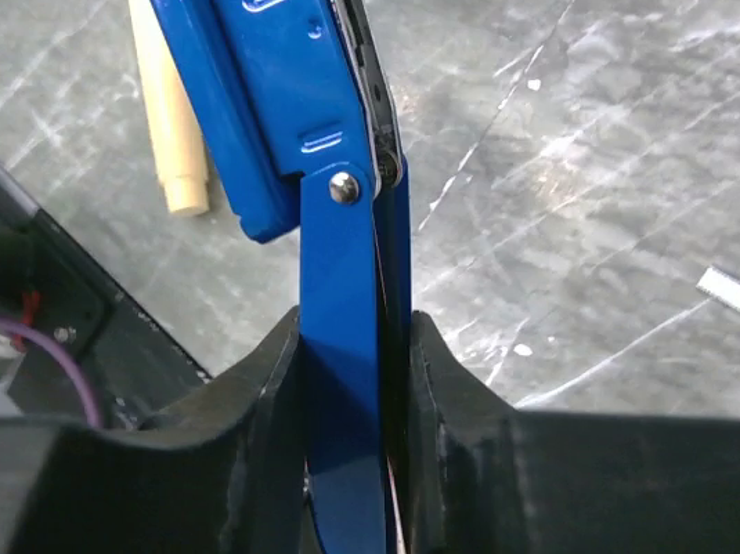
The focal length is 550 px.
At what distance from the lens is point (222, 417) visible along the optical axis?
7.8 cm

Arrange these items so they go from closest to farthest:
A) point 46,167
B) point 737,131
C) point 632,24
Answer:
point 737,131, point 632,24, point 46,167

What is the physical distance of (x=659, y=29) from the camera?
0.266 meters

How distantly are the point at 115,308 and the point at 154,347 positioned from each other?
0.149 ft

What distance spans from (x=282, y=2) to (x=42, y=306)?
38.7 cm

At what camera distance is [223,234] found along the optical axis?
0.362 meters

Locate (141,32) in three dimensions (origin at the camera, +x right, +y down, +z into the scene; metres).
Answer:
(-0.152, -0.163, 0.355)

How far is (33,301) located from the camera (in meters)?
0.411

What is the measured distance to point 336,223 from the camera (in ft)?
0.374

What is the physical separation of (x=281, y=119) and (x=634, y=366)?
22.3 centimetres

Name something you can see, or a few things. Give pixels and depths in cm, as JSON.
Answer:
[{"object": "silvery magazine rail", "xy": [367, 78], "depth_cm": 11.4}]

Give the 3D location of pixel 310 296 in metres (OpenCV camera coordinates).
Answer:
(-0.013, 0.004, 0.117)

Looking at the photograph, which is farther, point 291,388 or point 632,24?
point 632,24

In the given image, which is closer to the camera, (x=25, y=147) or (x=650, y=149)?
(x=650, y=149)

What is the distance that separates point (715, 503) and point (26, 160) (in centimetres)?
52.1

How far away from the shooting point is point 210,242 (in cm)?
36.5

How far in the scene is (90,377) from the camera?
0.396 m

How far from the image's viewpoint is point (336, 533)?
119 millimetres
